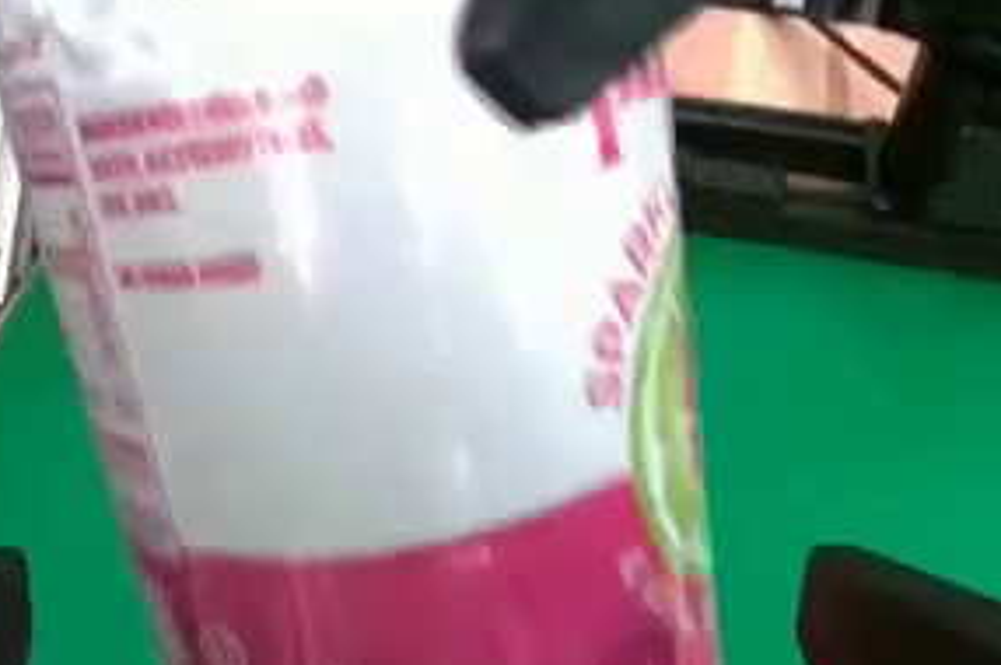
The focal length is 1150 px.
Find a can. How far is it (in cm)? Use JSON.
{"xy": [365, 274], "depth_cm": 9.1}
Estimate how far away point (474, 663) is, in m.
0.099
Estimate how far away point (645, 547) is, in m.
0.102
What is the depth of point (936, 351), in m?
0.426
